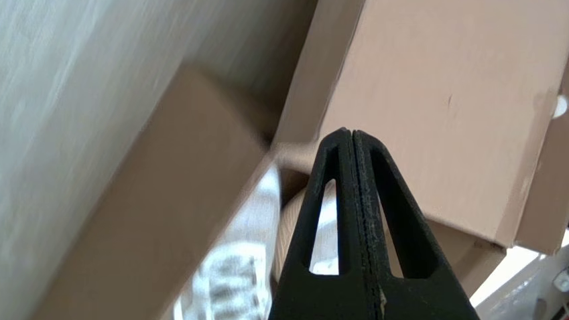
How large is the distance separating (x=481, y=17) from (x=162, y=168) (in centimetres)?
24.0

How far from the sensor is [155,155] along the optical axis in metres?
0.261

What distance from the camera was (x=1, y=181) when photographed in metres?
0.255

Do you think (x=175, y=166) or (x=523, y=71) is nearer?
(x=175, y=166)

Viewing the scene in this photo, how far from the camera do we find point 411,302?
0.075 meters

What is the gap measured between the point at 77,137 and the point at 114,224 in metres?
0.056

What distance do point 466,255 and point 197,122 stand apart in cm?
27.1

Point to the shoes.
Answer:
(225,292)

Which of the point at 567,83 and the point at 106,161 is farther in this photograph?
the point at 567,83

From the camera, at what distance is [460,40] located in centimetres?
29.0

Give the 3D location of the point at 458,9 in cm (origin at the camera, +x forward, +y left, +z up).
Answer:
(28.4, -11.7, 10.1)

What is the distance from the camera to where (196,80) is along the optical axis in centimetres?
25.9

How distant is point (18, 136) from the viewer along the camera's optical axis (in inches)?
9.77

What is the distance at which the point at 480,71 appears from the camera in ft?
1.017

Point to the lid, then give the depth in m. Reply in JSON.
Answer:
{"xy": [453, 51], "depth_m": 0.288}

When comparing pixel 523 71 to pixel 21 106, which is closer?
pixel 21 106

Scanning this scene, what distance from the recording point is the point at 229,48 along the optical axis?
0.282m

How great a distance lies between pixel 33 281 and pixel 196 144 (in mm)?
158

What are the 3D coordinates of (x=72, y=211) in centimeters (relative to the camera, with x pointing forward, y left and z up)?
(28.3, 13.3, -3.2)
